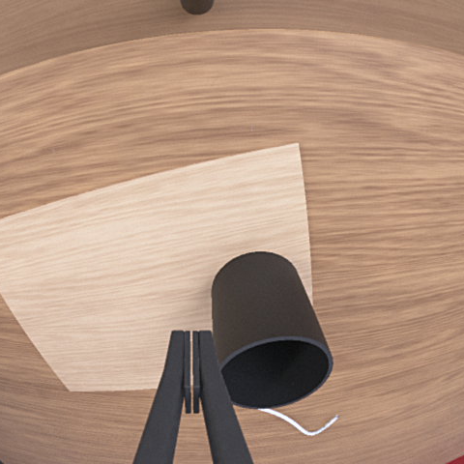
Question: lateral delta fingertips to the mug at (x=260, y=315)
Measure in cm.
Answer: 4.2 centimetres to the right

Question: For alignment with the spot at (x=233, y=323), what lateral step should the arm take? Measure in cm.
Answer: 2.7 centimetres to the right

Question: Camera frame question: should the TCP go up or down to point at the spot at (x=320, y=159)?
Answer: up

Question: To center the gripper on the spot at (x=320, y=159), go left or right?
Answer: right

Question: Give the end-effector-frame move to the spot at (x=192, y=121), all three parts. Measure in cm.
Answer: 0.2 centimetres to the right, 8.6 centimetres up and 12.2 centimetres forward

